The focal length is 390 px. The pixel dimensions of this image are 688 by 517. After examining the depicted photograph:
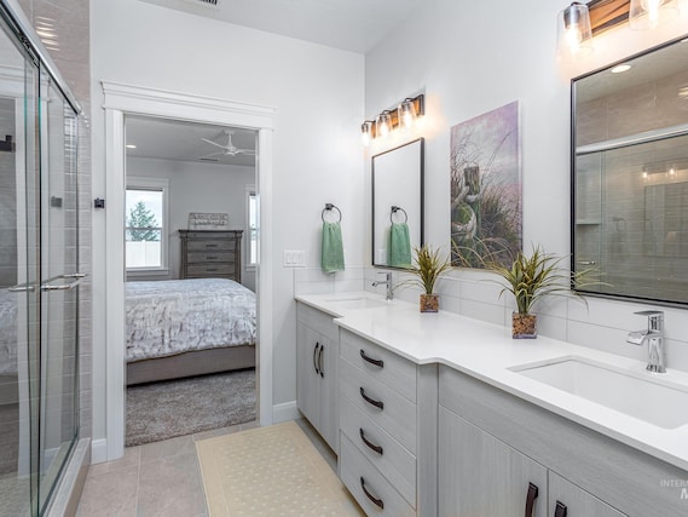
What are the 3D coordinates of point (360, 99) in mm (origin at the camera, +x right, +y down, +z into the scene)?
(133, -1225, 3054)

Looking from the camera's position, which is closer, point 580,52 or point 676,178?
point 676,178

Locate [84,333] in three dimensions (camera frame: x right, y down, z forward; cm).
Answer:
(-152, 44, 233)

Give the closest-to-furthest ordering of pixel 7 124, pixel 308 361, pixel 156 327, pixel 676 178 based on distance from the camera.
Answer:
pixel 676 178 < pixel 7 124 < pixel 308 361 < pixel 156 327

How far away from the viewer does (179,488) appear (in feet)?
6.84

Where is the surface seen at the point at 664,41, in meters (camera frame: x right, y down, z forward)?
(1.01, -0.68, 1.24)

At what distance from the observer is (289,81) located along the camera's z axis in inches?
111

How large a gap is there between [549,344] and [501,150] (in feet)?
2.93

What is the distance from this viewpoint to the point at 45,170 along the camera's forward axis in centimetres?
176

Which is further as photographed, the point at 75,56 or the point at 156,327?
the point at 156,327

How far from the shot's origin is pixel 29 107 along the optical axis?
5.15ft

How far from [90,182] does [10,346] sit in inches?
46.6

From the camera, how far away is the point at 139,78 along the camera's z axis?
2.42m

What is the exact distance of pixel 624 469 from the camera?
2.63 feet

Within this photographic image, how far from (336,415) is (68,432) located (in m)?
1.44

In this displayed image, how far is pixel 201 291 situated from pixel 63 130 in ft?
7.81

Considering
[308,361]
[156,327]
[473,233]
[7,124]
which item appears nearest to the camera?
[7,124]

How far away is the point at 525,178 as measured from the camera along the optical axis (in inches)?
67.9

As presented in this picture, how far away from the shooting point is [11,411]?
147 centimetres

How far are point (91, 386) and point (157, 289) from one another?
200 centimetres

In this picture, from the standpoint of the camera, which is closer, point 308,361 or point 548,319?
point 548,319

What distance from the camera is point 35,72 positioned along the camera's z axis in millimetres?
1613

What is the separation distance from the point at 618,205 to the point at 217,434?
2602mm
